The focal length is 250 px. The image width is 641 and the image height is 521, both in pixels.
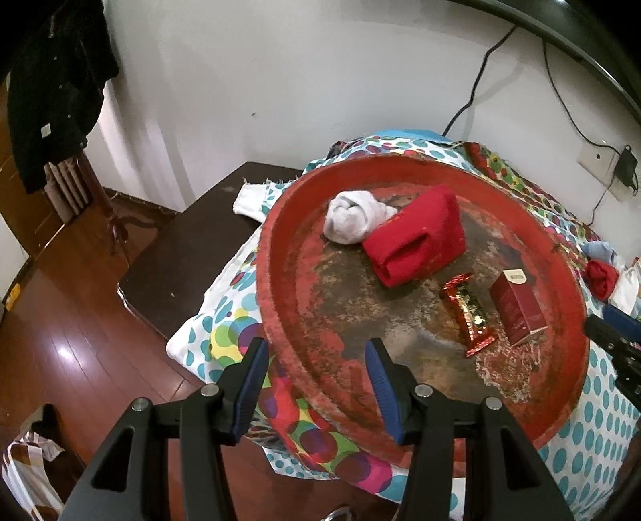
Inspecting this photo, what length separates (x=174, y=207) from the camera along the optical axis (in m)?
1.080

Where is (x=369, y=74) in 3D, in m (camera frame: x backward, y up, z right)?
(-0.341, 0.382, 0.100)

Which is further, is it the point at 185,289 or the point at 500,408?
the point at 185,289

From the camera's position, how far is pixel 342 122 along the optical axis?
44.9 cm

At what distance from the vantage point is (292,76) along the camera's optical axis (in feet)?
1.318

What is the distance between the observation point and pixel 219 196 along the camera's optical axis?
0.529m

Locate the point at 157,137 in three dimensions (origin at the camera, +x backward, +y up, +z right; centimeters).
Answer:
(-72.9, 56.5, -64.4)

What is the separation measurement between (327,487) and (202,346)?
0.609m

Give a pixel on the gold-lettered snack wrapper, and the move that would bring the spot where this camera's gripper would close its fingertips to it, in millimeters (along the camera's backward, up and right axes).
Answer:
(469,315), offset (-25, 6, 114)

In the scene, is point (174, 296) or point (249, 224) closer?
point (174, 296)

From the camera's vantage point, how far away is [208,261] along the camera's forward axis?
1.337ft

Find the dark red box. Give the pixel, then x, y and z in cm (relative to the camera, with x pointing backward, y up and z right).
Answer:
(518, 307), at (-14.8, -2.5, 16.4)

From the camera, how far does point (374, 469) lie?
11.2 cm

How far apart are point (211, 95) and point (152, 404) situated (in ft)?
2.452

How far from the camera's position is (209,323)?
299 millimetres

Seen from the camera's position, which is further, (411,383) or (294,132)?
(294,132)

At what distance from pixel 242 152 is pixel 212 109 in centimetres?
17.2

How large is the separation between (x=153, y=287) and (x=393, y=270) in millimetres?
401

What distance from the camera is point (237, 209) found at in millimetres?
480
